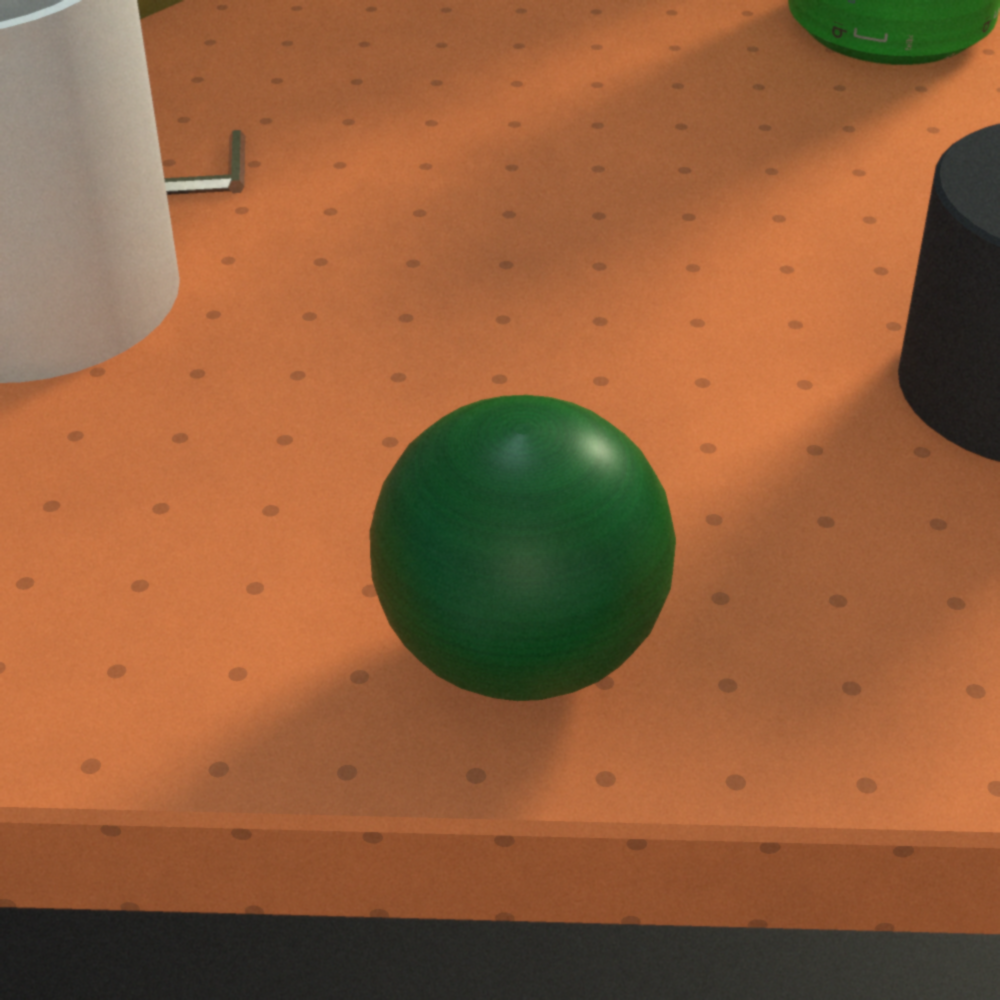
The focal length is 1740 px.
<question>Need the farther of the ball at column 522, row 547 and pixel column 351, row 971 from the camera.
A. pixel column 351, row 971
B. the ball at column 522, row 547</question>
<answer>A</answer>
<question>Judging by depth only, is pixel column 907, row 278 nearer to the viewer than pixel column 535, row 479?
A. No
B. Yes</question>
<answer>A</answer>
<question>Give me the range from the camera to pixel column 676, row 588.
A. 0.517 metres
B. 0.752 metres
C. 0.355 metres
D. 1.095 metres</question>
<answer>C</answer>
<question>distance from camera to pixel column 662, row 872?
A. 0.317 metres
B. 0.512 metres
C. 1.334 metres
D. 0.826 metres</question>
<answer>A</answer>
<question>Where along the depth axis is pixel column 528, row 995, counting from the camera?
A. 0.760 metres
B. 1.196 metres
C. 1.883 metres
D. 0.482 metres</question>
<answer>B</answer>
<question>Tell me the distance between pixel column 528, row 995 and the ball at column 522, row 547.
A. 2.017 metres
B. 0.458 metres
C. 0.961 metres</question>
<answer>C</answer>
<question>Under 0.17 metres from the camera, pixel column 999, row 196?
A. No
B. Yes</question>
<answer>A</answer>
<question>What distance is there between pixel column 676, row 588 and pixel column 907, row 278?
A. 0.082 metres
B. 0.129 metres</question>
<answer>B</answer>
